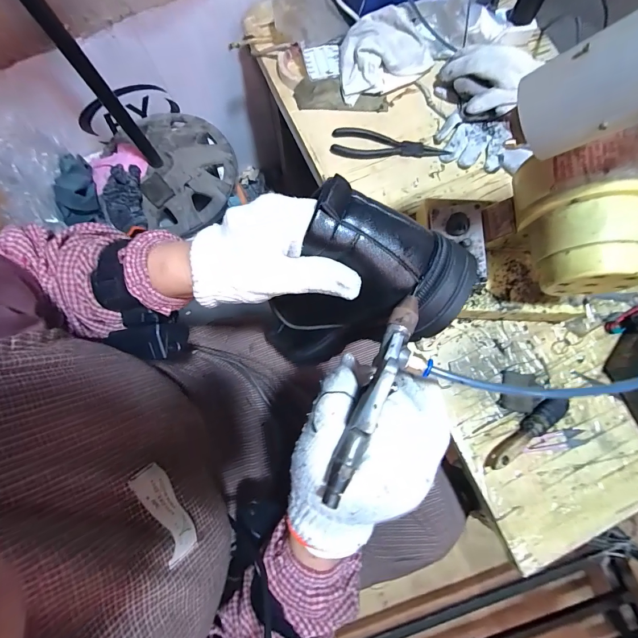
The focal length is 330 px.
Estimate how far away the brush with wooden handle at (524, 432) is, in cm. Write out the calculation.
Edge pixels: (488, 467), (563, 399)
True size parallel to the image plane ≈ 14.0 cm
Size in pixels = √((563 - 488)² + (467 - 399)²) = 101 px
Depth = focal length · true size / size in pixels = 330 · 14.0 / 101 = 45.7 cm
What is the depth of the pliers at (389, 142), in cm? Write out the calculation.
Edge pixels: (331, 145), (448, 155)
True size parallel to the image plane ≈ 19.9 cm
Size in pixels = √((448 - 331)² + (155 - 145)²) = 117 px
Depth = focal length · true size / size in pixels = 330 · 19.9 / 117 = 56.1 cm
